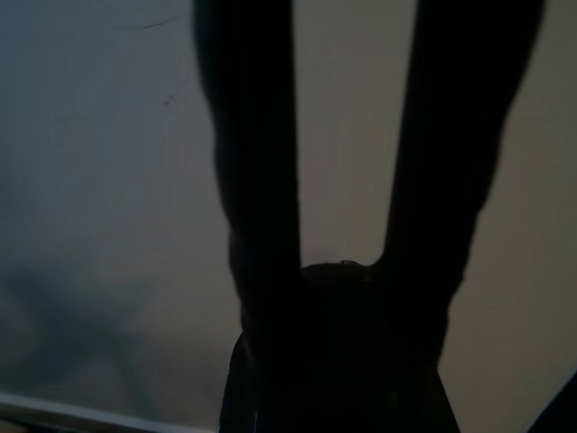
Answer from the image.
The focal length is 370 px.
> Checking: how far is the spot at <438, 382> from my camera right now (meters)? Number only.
0.069
